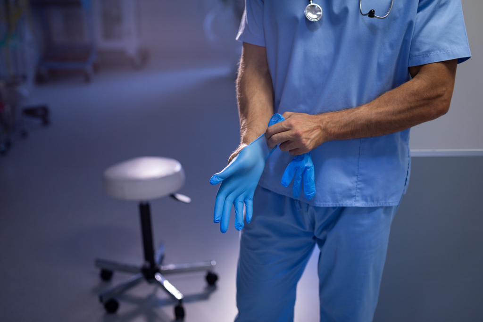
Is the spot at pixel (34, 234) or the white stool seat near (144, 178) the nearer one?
the white stool seat near (144, 178)
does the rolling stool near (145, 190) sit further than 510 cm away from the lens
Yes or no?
no
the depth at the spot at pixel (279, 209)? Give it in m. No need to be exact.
1.56 m
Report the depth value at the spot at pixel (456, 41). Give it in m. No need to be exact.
1.40 m
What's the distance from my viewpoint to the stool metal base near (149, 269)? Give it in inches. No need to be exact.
92 in
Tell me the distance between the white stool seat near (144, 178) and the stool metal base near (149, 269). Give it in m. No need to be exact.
0.37 m
